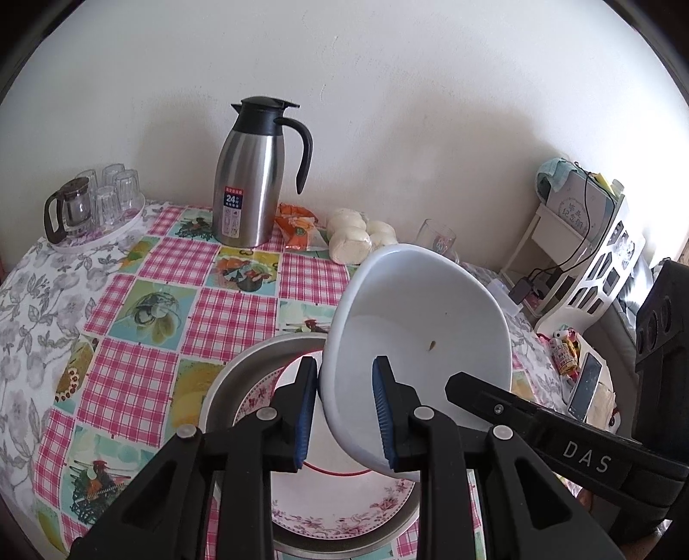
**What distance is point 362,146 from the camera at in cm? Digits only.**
52.5

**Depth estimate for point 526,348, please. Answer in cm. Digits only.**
51.5

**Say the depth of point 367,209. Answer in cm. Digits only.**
63.1

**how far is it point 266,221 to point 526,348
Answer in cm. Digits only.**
64.3

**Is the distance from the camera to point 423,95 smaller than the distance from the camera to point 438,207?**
yes

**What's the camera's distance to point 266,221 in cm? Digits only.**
47.1

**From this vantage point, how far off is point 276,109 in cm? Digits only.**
33.7

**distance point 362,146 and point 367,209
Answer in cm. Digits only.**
16.1

